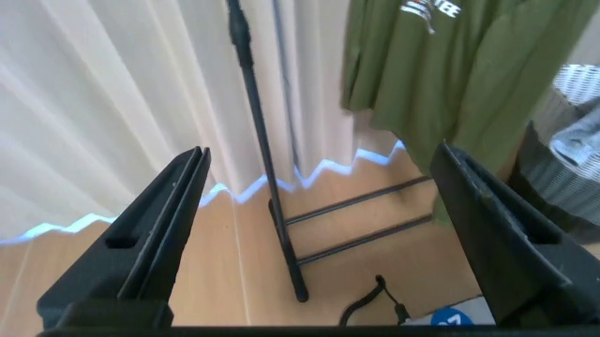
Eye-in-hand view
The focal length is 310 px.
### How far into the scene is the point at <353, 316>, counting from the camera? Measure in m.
Roughly 0.945m.

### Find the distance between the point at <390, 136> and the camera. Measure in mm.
Depth: 1214mm.

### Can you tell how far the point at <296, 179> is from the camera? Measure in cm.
Around 124.7cm.

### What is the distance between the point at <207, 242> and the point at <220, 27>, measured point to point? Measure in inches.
They're about 29.4in apart.

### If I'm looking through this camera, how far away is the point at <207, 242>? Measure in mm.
Roughly 1130mm from the viewpoint.

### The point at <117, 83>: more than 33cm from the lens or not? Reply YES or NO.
YES

